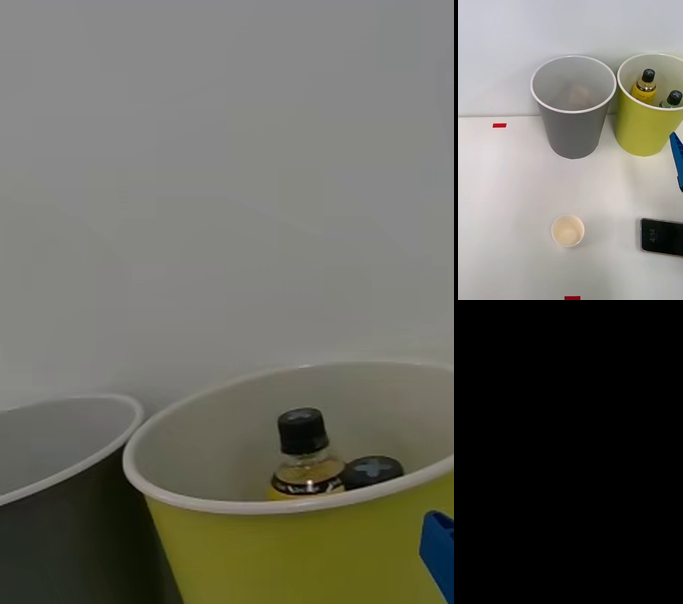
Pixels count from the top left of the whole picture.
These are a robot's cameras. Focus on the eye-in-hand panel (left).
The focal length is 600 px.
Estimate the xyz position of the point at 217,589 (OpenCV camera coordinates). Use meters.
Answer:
(-0.004, 0.137, 0.270)

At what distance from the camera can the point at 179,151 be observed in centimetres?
41.8

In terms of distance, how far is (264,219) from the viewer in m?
0.41

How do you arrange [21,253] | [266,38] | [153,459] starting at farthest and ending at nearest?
1. [21,253]
2. [266,38]
3. [153,459]

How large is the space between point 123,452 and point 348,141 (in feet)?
0.78

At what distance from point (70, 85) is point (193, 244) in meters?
0.14

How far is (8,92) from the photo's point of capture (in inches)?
17.92

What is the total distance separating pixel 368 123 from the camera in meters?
0.38

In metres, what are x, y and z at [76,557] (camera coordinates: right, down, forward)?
(-0.087, 0.148, 0.327)

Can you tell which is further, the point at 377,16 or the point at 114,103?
the point at 114,103

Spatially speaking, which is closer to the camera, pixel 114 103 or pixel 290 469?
pixel 290 469

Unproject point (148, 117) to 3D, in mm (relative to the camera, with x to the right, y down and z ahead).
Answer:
(-55, -126, 421)

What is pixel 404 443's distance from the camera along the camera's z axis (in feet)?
1.28

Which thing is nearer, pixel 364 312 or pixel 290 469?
pixel 290 469

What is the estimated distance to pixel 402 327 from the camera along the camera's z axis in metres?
0.40

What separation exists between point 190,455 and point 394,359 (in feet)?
0.49

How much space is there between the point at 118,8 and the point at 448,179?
0.24 m

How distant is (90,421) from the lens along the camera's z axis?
1.504 feet

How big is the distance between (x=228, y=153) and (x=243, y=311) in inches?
4.21

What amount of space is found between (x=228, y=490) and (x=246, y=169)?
21.8cm

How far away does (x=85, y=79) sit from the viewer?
1.421ft

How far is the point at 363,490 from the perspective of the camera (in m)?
0.24

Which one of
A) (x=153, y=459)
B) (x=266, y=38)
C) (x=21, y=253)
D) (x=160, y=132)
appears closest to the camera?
(x=153, y=459)
